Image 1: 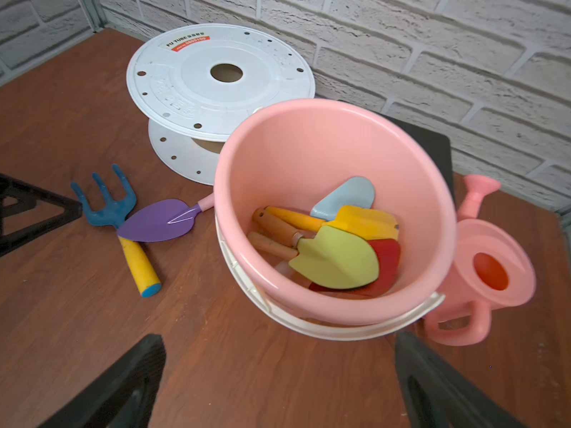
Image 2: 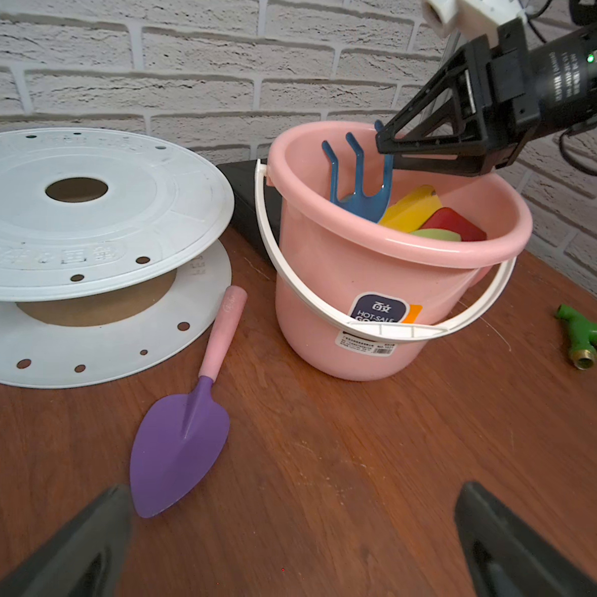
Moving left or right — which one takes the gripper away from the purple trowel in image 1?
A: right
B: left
A
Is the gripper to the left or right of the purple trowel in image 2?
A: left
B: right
B
